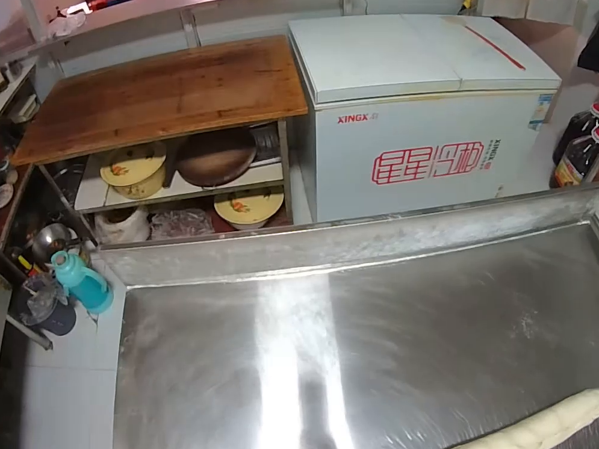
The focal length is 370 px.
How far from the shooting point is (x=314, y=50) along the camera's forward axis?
4.057 feet

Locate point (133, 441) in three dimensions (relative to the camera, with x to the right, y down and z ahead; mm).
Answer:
(-300, 418, 560)

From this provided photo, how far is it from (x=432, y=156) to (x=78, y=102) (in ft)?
4.99

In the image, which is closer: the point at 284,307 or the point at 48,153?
the point at 284,307

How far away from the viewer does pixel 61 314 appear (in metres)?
1.38

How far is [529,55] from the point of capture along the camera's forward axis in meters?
1.27

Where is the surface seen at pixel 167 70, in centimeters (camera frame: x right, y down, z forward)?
(-56.6, -66.5, 142.9)

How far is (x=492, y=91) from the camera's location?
120.7 cm

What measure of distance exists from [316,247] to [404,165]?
898mm

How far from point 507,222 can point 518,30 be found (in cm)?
182.3

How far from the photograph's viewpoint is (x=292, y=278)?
754mm

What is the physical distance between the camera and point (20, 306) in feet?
4.13

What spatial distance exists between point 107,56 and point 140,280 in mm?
1319

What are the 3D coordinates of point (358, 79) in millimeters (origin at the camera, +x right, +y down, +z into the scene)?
(204, -479, 1156)

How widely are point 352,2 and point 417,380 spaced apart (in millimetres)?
1539

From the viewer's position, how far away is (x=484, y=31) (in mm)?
1373

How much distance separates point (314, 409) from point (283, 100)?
98.9cm

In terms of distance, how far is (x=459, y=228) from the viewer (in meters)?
0.71

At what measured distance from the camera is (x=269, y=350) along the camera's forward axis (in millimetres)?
667
